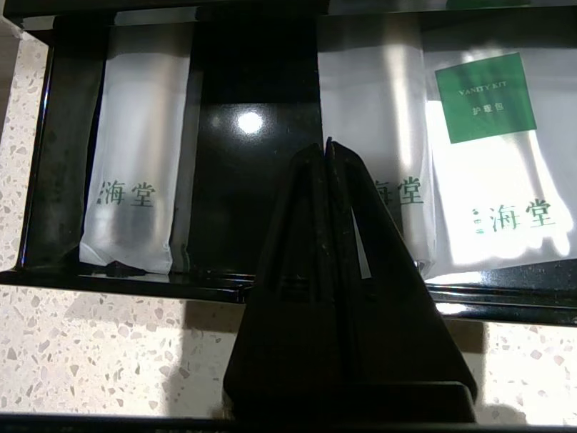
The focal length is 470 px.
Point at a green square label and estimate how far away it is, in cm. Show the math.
Position in the image: (480, 85)
Endpoints: (477, 60), (493, 136)
Span in the image = √((493 − 477)² + (136 − 60)²) = 78 px
Real span ≈ 2.7 cm
Depth = focal length × real span ÷ span in the image = 470 × 2.7 ÷ 78 = 16.3 cm
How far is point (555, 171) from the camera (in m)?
0.152
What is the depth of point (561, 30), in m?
0.157
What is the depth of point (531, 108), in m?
0.156
